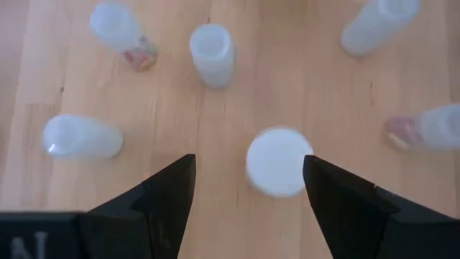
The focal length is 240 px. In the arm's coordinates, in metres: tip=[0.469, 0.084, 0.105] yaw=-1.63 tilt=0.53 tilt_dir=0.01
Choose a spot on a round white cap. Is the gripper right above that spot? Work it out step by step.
Round white cap: pixel (279, 162)
Spot straight below the gripper: (247, 171)
Offset right in the picture ~ 0.021 m
Offset up in the picture ~ 0.005 m
Picture right, in the arm's axes = (cos(yaw), sin(yaw)) = (cos(-1.63), sin(-1.63)) = (-0.059, -0.998)
Picture up, in the arm's axes = (-sin(yaw), cos(yaw)) = (0.998, -0.059)
Move = offset right * picture right + offset up * picture up = 0.021 * (-0.059, -0.998) + 0.005 * (0.998, -0.059) = (0.004, -0.021) m
Target = tip + move = (0.469, 0.084) + (0.004, -0.021) = (0.473, 0.063) m
Distance to move = sqrt(0.004**2 + (-0.021)**2) = 0.021 m
Lined up (within 0.02 m)? 0.021 >= 0.02, so no
